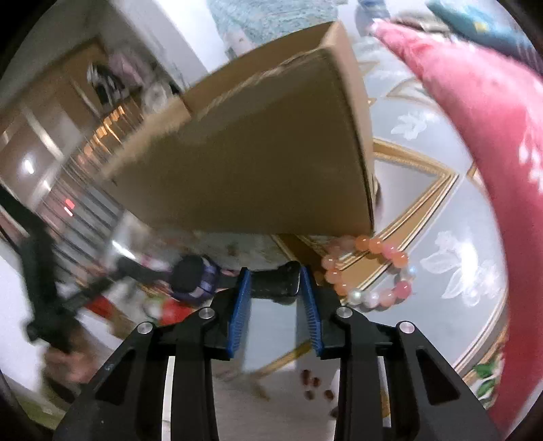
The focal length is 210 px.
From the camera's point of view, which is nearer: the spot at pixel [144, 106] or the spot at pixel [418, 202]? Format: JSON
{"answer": "spot at pixel [418, 202]"}
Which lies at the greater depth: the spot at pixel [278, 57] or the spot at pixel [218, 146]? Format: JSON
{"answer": "spot at pixel [278, 57]"}
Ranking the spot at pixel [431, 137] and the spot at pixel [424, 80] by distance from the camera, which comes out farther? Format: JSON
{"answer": "spot at pixel [424, 80]"}
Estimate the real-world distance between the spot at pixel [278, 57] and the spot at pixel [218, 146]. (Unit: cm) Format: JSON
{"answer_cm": 21.8}
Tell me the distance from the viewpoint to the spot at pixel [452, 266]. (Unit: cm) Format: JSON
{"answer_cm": 8.5}
